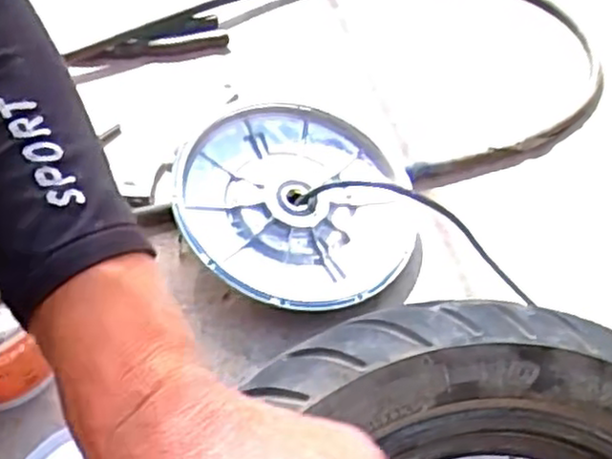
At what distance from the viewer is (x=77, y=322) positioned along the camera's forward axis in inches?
9.06

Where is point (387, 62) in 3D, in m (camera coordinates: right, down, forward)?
(0.115, -0.237, 1.019)

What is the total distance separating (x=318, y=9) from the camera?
37.69 inches

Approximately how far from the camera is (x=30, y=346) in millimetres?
503

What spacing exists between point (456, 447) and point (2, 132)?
0.270 m

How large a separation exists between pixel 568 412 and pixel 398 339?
3.69 inches

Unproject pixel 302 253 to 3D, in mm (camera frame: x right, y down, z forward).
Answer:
(-3, 21, 645)

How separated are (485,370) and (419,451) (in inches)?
2.25

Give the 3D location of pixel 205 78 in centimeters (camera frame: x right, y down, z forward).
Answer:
(-12.0, -18.1, 86.4)

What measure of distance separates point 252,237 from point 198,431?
1.361 feet

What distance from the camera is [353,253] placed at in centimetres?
65.9

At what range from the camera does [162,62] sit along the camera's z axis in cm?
85.5

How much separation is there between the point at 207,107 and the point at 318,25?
7.43 inches

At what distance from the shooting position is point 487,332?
1.191ft

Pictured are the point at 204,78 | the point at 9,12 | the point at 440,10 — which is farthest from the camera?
the point at 440,10

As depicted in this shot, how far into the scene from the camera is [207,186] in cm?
64.8

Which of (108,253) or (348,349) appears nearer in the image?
(108,253)

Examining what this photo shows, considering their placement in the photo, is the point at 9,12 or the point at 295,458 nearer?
the point at 295,458

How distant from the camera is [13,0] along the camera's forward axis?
259 millimetres

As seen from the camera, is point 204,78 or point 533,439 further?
point 204,78

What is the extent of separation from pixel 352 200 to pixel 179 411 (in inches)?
18.49

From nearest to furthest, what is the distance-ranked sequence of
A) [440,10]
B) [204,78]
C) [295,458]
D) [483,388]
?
1. [295,458]
2. [483,388]
3. [204,78]
4. [440,10]

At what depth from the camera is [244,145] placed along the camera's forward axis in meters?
0.692
